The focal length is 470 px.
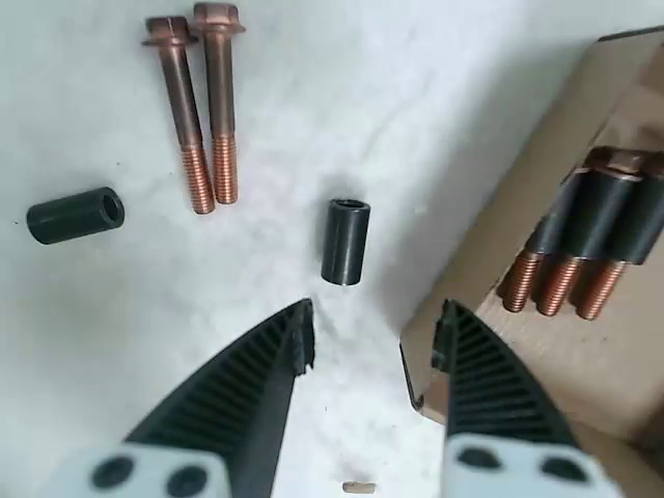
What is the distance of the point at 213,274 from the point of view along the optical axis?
210 mm

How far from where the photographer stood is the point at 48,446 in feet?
0.824

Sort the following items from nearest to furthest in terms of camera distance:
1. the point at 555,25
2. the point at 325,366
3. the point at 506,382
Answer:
1. the point at 506,382
2. the point at 555,25
3. the point at 325,366

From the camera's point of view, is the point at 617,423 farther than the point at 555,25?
Yes

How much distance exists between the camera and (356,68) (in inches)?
6.87

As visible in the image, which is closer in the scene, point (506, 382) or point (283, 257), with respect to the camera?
point (506, 382)

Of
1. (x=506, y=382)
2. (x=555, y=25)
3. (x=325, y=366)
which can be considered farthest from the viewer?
(x=325, y=366)

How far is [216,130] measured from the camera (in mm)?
177

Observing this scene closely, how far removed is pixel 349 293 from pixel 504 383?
0.121m

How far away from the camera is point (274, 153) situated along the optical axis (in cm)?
18.8

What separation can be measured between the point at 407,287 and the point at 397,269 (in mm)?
10

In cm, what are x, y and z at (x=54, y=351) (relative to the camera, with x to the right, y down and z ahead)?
(-14.0, 5.0, 22.8)

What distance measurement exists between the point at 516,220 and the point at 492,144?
36 mm

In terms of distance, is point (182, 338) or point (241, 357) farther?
point (182, 338)

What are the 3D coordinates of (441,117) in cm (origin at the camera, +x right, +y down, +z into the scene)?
(3.9, -5.1, 18.1)

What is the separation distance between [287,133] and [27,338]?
163 mm

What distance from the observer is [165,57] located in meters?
0.164

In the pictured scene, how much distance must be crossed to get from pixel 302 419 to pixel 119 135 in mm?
159

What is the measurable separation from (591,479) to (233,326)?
0.571ft

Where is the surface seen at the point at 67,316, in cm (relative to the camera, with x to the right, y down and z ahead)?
(-12.8, 3.2, 22.1)

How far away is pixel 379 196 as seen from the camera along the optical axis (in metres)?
0.194

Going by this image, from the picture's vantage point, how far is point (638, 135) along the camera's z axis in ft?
0.582

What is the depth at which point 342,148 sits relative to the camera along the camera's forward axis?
0.187 m
